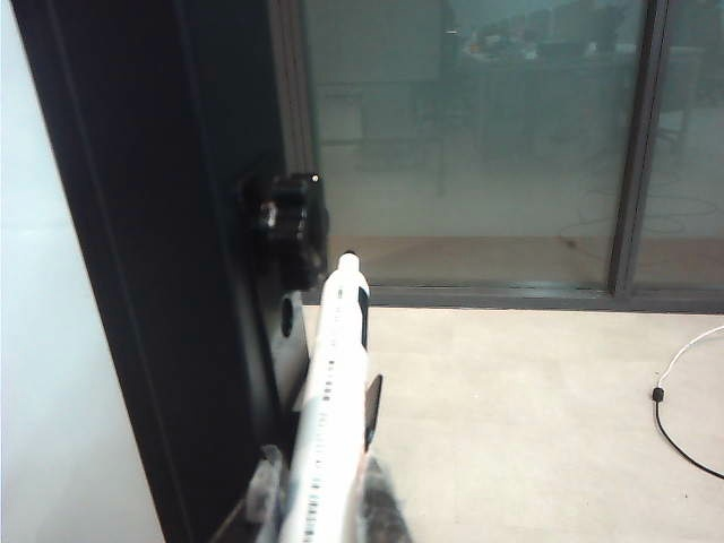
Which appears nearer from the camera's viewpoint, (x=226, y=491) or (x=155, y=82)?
(x=155, y=82)

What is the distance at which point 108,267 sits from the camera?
0.302 ft

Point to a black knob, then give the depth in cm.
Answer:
(289, 222), 9.2 cm

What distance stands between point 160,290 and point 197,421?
0.03 metres

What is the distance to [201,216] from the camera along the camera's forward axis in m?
0.08

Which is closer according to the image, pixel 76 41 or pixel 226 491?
pixel 76 41

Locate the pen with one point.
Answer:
(333, 385)

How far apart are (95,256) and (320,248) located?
1.61 inches

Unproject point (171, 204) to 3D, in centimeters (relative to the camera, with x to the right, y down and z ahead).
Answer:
(-3.2, -1.1, 8.3)

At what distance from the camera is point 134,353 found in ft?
0.33

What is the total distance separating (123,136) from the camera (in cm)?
7.9

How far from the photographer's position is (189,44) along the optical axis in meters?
0.07

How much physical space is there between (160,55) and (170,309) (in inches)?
1.66

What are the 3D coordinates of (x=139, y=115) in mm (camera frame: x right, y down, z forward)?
(-34, -23, 78)

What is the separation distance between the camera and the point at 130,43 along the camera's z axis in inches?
2.89

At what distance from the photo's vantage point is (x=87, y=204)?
0.09 metres

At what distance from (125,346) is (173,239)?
1.15 inches

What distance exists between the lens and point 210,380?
98 millimetres
